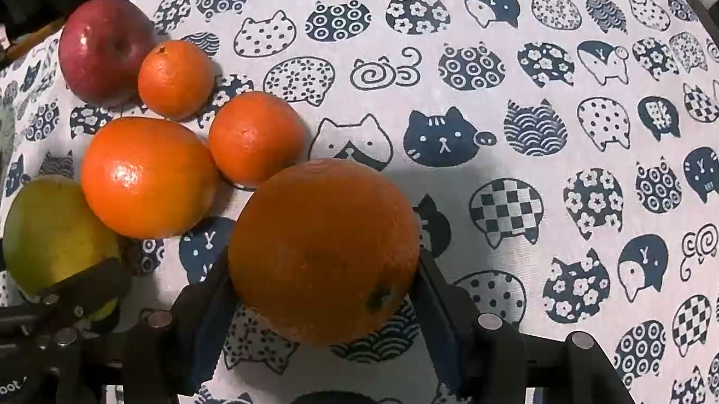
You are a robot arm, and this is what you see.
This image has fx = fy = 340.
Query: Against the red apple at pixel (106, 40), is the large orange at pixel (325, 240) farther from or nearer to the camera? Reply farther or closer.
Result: closer
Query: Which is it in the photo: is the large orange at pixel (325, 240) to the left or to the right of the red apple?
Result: right
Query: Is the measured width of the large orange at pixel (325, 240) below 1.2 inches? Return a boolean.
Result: False
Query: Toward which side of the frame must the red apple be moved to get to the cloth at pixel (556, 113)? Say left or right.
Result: right
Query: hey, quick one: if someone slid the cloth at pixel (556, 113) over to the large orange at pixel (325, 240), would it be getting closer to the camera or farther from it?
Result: closer
